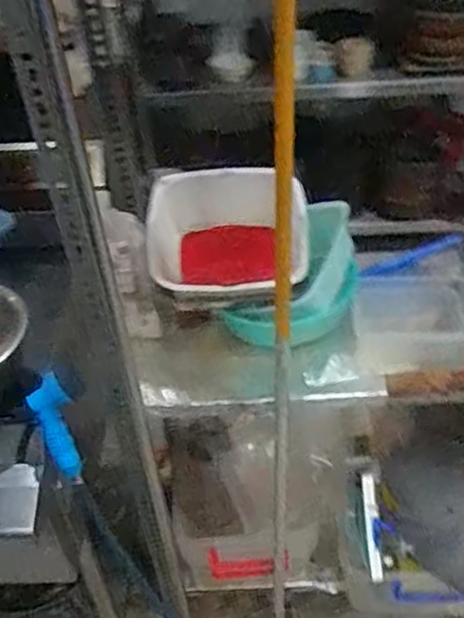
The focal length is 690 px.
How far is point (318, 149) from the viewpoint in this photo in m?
1.147

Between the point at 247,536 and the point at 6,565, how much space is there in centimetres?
52.9

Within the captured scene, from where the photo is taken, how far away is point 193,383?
117.4cm

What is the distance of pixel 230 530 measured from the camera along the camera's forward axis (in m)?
1.501

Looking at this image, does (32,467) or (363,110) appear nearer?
(32,467)

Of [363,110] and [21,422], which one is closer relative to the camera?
[21,422]

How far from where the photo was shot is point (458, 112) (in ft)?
3.855

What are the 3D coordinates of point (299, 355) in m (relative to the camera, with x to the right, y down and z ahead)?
(0.111, 0.079, 1.129)

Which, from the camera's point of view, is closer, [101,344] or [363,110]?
[363,110]

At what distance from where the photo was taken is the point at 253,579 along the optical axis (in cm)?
144.7

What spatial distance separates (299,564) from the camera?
4.737ft

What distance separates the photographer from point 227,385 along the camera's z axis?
1.156 m

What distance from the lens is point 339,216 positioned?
46.25 inches

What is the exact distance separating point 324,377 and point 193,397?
22.3 centimetres

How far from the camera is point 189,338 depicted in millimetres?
1179

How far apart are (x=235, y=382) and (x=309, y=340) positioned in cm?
14.2

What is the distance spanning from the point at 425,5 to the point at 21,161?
0.809 m

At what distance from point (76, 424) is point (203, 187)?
492 mm

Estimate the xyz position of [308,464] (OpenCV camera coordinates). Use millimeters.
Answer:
(170, 345, 1490)

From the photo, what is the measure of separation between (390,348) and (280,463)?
1.585 feet

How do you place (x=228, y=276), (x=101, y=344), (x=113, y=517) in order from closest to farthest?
(x=228, y=276) → (x=101, y=344) → (x=113, y=517)

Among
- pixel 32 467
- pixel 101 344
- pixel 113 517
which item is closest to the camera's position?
pixel 32 467

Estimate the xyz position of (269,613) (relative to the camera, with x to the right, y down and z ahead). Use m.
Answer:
(0.083, 0.667, 1.446)
